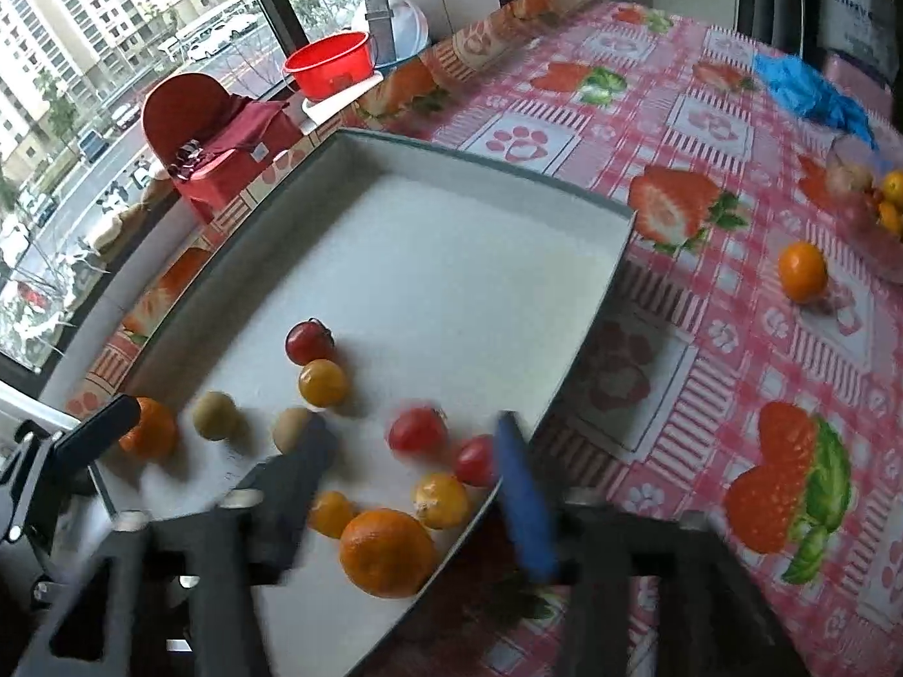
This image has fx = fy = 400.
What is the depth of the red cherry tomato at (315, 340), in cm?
20.4
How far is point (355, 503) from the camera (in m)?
0.16
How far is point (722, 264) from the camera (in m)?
0.17
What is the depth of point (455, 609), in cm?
13.3
